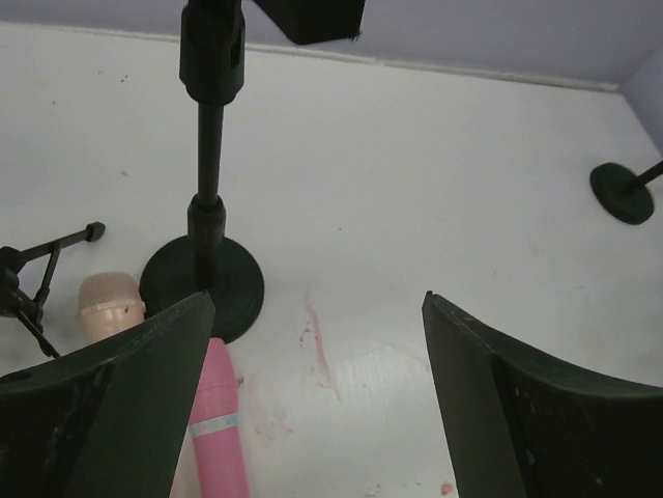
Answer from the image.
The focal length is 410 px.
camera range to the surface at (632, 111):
77.5 cm.
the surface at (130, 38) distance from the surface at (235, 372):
41.9 cm.
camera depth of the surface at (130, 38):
48.5 cm.
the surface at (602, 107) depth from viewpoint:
74.5 cm.
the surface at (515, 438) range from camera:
7.6 cm.
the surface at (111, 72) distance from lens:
45.6 cm.
